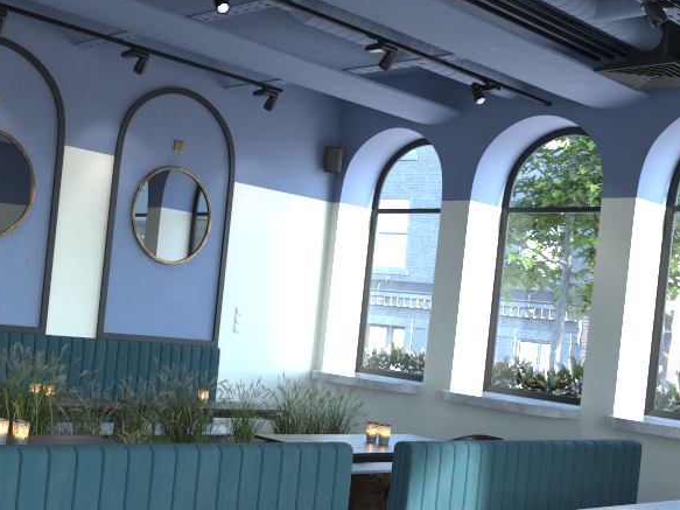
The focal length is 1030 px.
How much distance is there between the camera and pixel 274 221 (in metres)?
9.92

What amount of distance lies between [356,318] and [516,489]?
17.1ft

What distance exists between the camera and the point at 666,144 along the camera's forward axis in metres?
8.21

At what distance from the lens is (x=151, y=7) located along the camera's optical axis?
701cm

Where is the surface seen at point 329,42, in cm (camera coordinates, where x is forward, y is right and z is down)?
(914, -10, -184)

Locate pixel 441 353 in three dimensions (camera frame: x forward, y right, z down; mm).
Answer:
(9267, 905, 878)

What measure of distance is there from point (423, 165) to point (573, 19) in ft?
9.00

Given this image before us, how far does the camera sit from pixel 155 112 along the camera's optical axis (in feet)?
29.3

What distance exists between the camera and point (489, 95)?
30.4 feet

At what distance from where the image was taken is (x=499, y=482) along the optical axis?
5382 millimetres

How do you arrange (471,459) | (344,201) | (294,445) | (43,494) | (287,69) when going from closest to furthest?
(43,494)
(294,445)
(471,459)
(287,69)
(344,201)

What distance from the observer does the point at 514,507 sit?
216 inches

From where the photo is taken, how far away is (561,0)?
6.54 m

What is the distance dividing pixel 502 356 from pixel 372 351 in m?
1.59

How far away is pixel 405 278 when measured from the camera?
1033cm

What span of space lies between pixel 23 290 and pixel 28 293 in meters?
0.05

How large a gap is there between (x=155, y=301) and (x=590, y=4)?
4368 millimetres

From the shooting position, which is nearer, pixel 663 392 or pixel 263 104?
pixel 663 392

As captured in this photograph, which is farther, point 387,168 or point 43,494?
point 387,168

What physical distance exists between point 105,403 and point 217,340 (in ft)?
7.69

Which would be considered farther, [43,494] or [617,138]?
[617,138]

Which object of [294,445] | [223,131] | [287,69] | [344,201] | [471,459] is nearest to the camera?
[294,445]

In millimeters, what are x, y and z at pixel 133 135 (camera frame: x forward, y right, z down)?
(8755, -1748, -1005)
